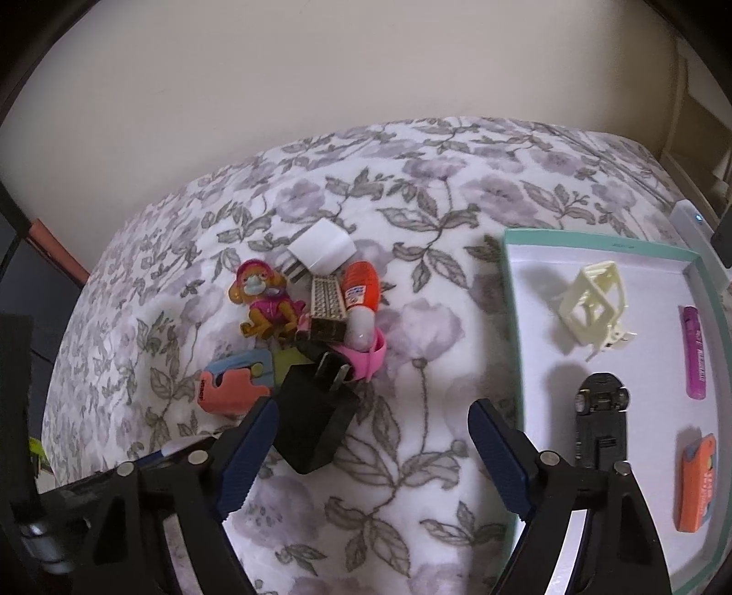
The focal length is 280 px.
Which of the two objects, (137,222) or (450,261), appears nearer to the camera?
(450,261)

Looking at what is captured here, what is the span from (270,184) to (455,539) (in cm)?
42.1

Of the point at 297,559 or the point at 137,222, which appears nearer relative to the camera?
the point at 297,559

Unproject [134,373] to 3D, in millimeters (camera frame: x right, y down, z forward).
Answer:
(-276, 59, 239)

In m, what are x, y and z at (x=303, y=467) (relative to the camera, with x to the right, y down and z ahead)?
(-0.037, 0.080, 0.137)

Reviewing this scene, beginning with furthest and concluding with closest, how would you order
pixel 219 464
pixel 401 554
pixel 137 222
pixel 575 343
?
1. pixel 137 222
2. pixel 575 343
3. pixel 401 554
4. pixel 219 464

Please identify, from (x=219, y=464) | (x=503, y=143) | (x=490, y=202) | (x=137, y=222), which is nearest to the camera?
(x=219, y=464)

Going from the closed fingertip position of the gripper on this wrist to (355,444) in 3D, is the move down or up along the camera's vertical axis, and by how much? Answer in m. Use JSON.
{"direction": "down", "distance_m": 0.038}

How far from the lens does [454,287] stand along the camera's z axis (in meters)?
0.195

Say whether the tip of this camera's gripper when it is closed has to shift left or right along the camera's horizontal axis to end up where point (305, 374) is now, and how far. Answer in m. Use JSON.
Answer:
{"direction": "left", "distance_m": 0.036}

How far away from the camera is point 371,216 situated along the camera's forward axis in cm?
25.0

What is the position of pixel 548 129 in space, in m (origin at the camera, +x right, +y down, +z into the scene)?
(0.255, -0.278, 0.273)

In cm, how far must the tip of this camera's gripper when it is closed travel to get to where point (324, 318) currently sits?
5.0

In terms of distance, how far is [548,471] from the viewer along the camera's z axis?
6.3 cm

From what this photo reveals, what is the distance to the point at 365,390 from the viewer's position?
0.176m

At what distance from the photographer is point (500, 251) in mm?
199

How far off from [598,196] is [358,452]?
0.331m

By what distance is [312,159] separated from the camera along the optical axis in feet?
1.112

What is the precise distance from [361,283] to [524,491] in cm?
15.4

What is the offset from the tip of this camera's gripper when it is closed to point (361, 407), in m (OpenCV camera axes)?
(-0.007, 0.017, 0.043)

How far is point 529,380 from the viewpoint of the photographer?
150 mm

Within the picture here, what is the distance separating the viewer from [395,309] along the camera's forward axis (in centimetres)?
19.9

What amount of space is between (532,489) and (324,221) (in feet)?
0.743

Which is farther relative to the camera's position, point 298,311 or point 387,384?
point 298,311

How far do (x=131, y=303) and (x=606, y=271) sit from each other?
0.534m

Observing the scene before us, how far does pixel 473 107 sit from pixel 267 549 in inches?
21.91

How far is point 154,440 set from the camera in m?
0.192
